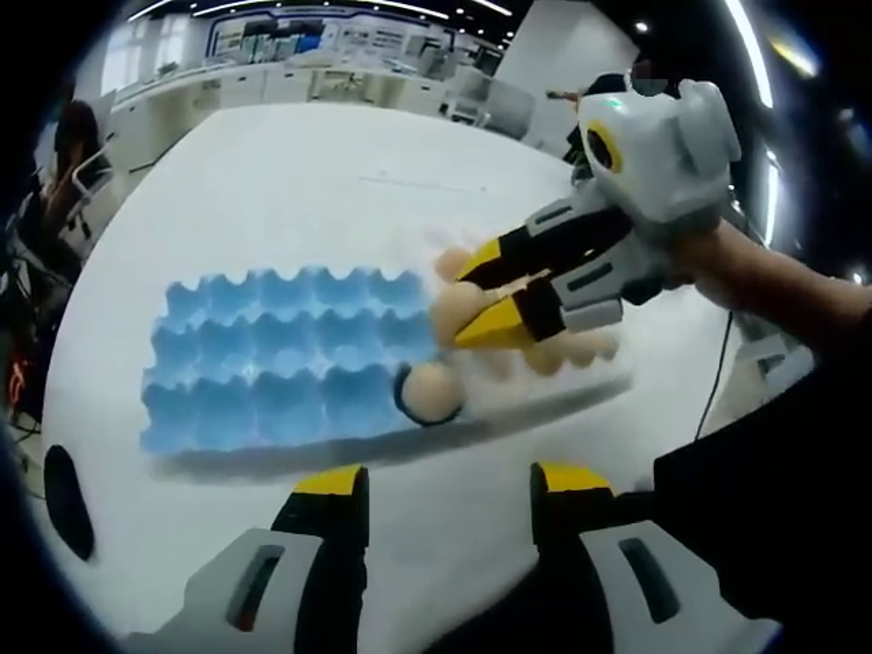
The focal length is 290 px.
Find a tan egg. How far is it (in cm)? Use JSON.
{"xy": [433, 395], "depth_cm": 18.3}
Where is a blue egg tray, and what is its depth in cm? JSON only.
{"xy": [270, 360], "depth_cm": 17.4}
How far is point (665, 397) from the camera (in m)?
0.350
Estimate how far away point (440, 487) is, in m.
0.191
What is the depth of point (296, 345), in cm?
18.8
